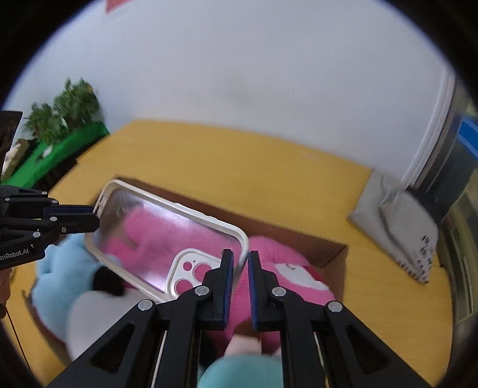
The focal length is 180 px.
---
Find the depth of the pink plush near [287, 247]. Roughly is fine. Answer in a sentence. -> That's 26 centimeters.
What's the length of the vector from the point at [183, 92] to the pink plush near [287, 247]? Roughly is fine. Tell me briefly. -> Looks like 69 centimeters.
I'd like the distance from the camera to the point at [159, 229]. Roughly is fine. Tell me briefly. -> Depth: 16 centimeters.
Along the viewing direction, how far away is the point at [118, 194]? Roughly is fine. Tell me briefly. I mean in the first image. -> Roughly 16 centimeters from the viewpoint.
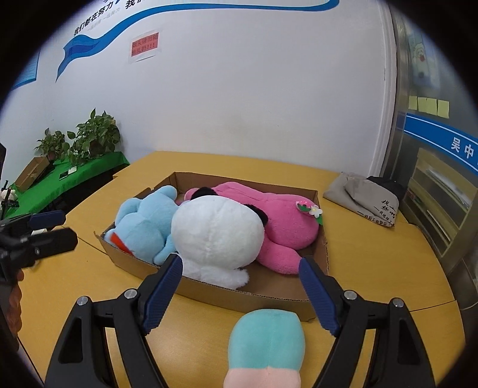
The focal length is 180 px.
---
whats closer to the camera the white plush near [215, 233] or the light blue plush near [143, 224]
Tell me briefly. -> Going with the white plush.
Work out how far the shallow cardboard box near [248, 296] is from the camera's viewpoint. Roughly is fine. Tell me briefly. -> Looks like 23 centimeters.
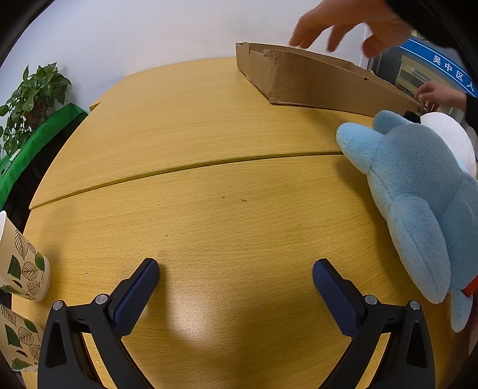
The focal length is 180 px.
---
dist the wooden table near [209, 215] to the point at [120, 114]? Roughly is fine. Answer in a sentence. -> It comes to 31 centimeters.
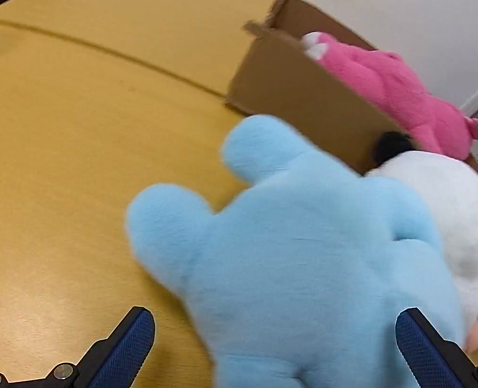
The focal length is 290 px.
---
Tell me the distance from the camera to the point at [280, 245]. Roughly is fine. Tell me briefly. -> Close to 11 centimeters.
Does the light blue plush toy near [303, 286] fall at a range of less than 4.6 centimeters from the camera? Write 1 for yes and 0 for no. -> 0
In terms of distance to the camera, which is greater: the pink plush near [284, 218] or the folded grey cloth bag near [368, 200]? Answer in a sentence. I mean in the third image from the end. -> The farther one is the folded grey cloth bag.
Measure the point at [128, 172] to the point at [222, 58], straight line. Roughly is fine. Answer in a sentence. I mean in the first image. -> I get 49 centimeters.
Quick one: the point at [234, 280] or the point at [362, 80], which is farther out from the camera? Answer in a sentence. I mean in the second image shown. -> It's the point at [362, 80].
